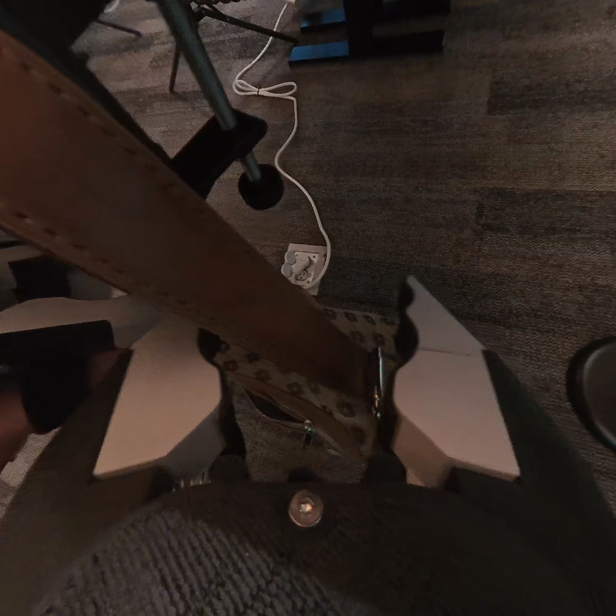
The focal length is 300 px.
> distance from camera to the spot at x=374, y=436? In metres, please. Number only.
0.280
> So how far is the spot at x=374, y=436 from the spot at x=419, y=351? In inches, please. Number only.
8.7
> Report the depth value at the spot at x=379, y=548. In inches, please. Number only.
1.8
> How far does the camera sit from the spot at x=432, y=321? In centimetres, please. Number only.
10.0
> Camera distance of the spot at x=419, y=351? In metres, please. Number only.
0.088
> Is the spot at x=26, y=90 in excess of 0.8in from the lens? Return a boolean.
True
